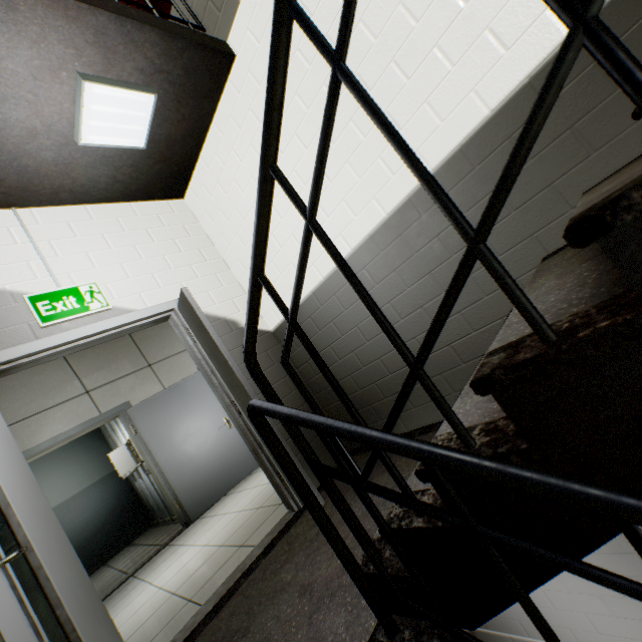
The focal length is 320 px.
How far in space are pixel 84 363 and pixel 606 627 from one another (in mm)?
6710

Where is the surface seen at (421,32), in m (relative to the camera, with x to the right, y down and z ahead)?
(0.57, -1.62, 1.81)

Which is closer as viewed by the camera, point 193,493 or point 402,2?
point 402,2

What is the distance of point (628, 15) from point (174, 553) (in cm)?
589

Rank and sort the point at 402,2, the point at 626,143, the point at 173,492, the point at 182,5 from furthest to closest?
the point at 173,492
the point at 182,5
the point at 402,2
the point at 626,143

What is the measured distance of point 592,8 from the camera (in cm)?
46

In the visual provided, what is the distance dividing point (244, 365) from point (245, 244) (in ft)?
4.07

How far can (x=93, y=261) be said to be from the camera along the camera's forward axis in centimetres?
277

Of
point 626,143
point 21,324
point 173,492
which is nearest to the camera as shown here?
point 626,143

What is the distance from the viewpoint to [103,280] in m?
2.74

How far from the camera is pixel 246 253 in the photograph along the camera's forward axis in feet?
11.0

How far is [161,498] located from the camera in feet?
21.0

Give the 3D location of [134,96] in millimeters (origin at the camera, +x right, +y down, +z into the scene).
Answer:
(-1373, -1655, 2369)

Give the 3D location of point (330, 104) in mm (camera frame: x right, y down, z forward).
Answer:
(22, -502, 746)

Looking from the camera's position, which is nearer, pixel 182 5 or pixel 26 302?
pixel 26 302

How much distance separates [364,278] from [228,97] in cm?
200

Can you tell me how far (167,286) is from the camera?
3053mm

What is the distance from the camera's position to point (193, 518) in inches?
194

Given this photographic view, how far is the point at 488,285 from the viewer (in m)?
2.03

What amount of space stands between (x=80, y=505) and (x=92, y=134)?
8064 millimetres

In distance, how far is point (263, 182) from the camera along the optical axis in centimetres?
94

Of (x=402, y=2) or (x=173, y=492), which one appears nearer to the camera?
(x=402, y=2)

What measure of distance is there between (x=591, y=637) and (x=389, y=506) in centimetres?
209
